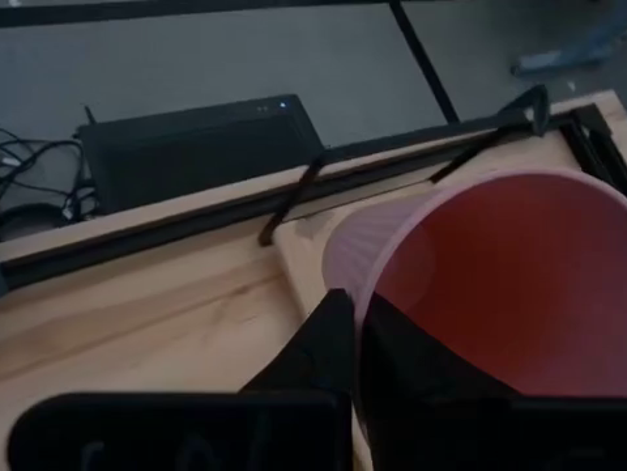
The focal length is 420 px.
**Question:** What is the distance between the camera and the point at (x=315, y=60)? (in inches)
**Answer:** 66.1 inches

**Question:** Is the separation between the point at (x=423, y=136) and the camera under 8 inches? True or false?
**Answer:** False

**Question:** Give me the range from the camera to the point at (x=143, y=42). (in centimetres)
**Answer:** 143.1 centimetres

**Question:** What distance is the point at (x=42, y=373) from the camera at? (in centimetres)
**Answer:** 33.1 centimetres

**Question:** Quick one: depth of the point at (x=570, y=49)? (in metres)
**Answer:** 2.209 metres

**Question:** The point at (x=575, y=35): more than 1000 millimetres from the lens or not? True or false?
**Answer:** True

